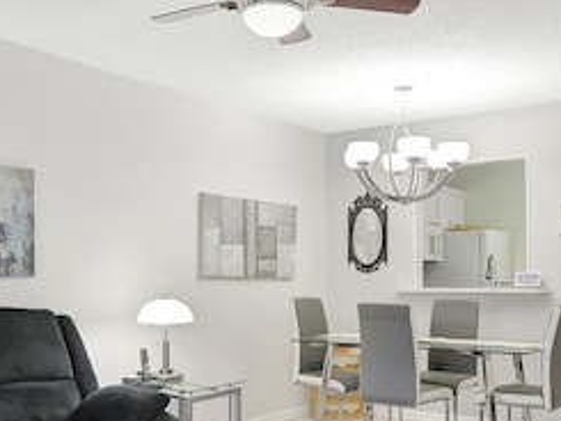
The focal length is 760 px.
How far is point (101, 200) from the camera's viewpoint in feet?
15.7

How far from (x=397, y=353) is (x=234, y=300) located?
1.60 meters

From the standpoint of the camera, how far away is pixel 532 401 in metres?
4.52

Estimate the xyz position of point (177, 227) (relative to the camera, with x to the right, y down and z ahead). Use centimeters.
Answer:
(-73, 13, 533)

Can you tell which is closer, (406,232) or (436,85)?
(436,85)

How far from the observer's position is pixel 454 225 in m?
7.78

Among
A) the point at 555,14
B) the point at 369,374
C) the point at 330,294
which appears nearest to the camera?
the point at 555,14

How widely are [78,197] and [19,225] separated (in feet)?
1.60

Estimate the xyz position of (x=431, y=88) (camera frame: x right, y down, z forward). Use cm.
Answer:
(105, -84, 544)

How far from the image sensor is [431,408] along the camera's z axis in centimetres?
635

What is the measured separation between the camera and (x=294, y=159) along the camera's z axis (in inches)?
262

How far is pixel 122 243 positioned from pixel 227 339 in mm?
1282

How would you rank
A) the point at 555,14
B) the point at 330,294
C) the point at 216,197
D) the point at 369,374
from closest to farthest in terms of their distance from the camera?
the point at 555,14, the point at 369,374, the point at 216,197, the point at 330,294

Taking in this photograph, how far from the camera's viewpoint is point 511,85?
5.39 m

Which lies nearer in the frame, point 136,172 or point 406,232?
point 136,172

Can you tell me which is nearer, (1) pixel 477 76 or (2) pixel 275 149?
(1) pixel 477 76

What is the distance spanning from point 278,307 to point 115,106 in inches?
88.8

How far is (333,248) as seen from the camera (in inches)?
273

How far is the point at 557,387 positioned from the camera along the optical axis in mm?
4538

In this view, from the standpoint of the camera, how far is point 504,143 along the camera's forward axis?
6126 millimetres

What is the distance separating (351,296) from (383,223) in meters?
0.72

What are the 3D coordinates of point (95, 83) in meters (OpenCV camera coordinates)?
(-1.18, -0.79, 4.83)

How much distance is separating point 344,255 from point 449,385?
2123mm
